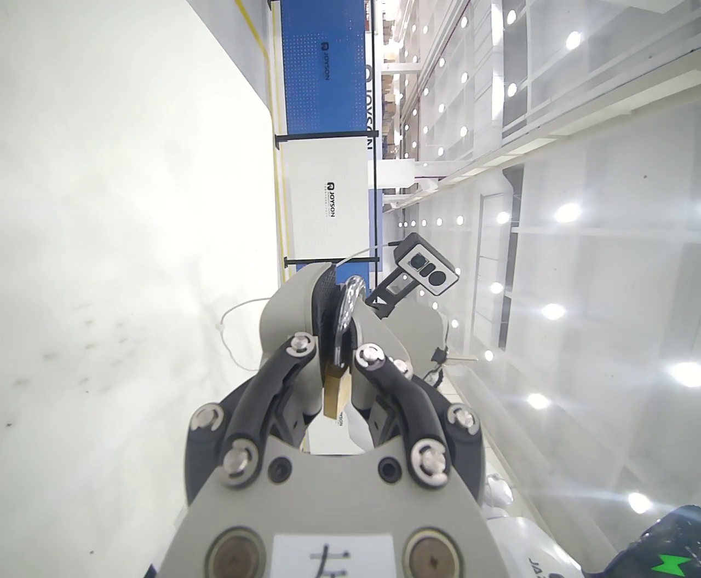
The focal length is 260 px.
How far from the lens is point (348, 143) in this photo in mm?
2964

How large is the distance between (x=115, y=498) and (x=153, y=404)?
0.270 feet

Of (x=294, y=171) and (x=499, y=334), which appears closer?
(x=294, y=171)

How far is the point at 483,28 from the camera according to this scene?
4.286 m

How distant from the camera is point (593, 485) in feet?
12.465

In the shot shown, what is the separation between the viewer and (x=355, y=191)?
3.039 metres

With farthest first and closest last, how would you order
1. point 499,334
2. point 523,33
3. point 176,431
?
point 499,334
point 523,33
point 176,431

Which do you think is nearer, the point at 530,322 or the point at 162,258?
the point at 162,258

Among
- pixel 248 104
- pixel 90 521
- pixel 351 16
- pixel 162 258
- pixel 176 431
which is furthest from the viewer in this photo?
pixel 351 16

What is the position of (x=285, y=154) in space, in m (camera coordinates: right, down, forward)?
(-0.645, -1.607, 3.066)

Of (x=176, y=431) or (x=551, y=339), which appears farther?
(x=551, y=339)

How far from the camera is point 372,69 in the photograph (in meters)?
2.770

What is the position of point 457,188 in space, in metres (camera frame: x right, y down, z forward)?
(2.797, -2.428, 6.172)

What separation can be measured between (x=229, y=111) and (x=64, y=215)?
33.0 cm

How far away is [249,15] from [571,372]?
6.309m

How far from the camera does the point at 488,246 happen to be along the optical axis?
18.096 feet

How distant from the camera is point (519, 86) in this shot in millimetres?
4097

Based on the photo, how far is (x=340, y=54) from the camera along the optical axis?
8.977 ft

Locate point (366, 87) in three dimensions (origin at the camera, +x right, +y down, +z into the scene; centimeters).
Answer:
(29.0, -225.0, 282.6)

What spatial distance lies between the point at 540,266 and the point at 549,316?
877 millimetres

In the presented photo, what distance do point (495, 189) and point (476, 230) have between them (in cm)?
92.3

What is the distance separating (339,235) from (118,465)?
306.6 cm

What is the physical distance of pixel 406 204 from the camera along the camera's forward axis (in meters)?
7.017
